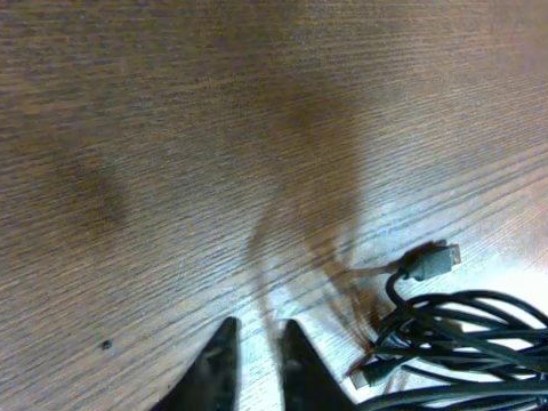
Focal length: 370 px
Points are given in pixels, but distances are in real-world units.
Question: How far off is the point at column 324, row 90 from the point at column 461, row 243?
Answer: ~146 mm

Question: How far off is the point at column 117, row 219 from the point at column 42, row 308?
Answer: ~31 mm

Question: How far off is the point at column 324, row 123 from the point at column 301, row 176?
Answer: ~22 mm

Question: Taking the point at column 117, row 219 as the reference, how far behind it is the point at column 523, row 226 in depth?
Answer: About 171 mm.

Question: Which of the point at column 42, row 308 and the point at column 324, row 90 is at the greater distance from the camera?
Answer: The point at column 324, row 90 is farther.

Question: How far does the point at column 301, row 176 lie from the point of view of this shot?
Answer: Approximately 143 mm.

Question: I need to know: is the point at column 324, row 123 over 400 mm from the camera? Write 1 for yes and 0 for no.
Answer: 0

